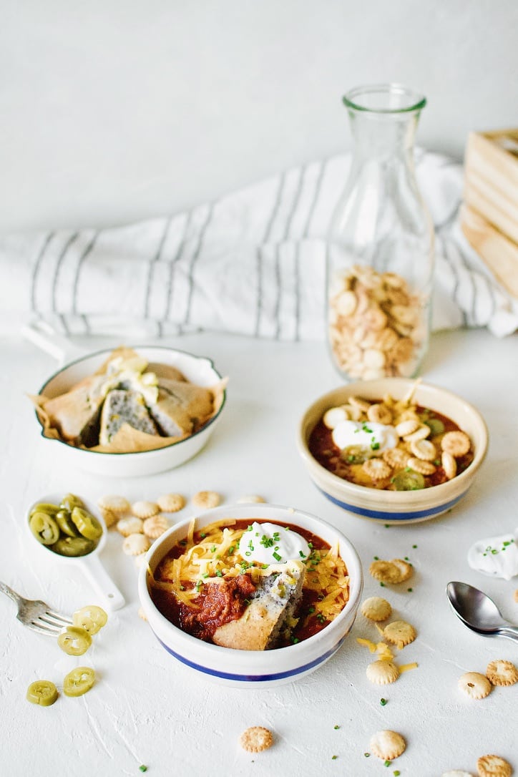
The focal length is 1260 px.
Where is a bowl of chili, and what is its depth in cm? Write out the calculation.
Location: (219, 568)
Edge pixels: (139, 594), (359, 597)
Span in the image = sqrt((359 - 139)^2 + (597 - 594)^2) = 220 px
Actual span ≈ 13.8 cm
Distance from the camera = focal length * actual span / span in the image = 1260 * 13.8 / 220 = 79.0 cm
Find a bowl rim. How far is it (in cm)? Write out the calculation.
Location: (236, 651)
Edge pixels: (138, 590), (362, 584)
Span in the image = sqrt((362 - 138)^2 + (590 - 584)^2) = 224 px
Actual span ≈ 13.6 cm
Distance from the camera = focal length * actual span / span in the image = 1260 * 13.6 / 224 = 76.5 cm
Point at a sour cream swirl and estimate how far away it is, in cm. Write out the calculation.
Location: (272, 544)
Edge pixels: (239, 541), (310, 549)
Span in the image = sqrt((310 - 239)^2 + (549 - 541)^2) = 71 px
Actual span ≈ 4.6 cm
Distance from the camera = focal length * actual span / span in the image = 1260 * 4.6 / 71 = 81.6 cm
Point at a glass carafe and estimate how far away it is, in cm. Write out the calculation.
Location: (380, 242)
Edge pixels: (375, 378), (385, 84)
Span in the image = sqrt((385 - 375)^2 + (378 - 84)^2) = 294 px
Actual span ≈ 25.1 cm
Distance from the camera = focal length * actual span / span in the image = 1260 * 25.1 / 294 = 107.6 cm
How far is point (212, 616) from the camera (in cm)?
77.7
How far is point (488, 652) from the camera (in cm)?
81.3
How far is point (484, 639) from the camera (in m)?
0.823
